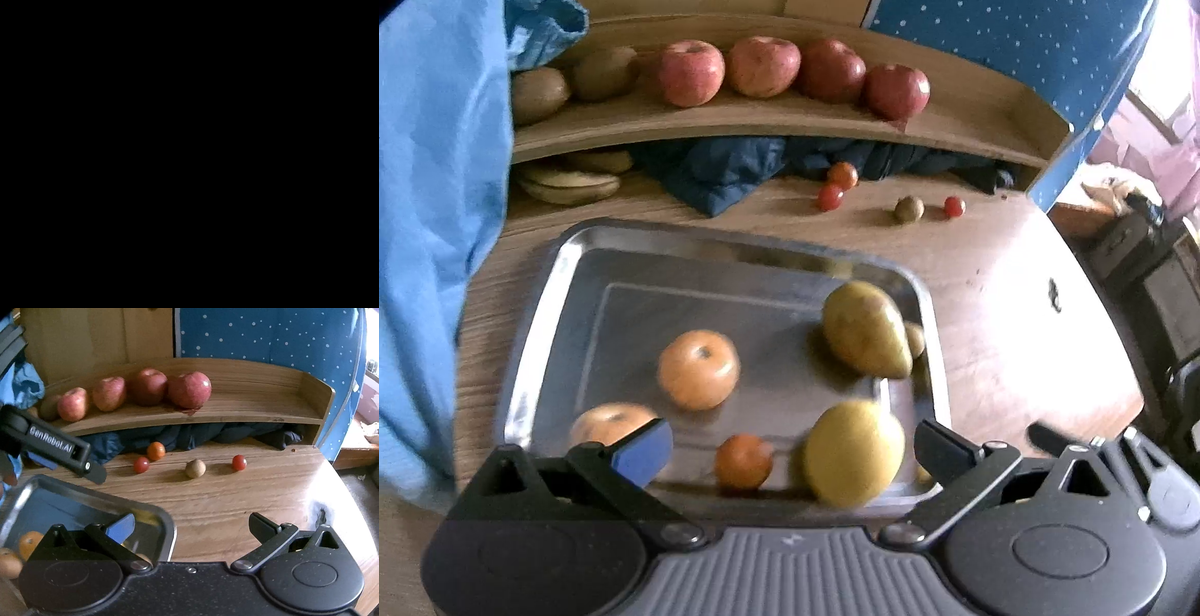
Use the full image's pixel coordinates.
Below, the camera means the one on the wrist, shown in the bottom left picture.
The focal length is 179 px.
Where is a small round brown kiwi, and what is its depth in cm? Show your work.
Location: (195, 468)
Edges: (185, 473), (205, 464)
Size in the image = √((205 − 185)² + (473 − 464)²) = 22 px
Real size ≈ 3.1 cm
Distance = focal length × real size / size in the image = 179 × 3.1 / 22 = 25.2 cm
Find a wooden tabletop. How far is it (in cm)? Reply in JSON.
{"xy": [237, 509], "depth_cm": 23.0}
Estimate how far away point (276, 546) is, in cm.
6.7
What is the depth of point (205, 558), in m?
0.184
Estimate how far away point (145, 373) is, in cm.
25.8
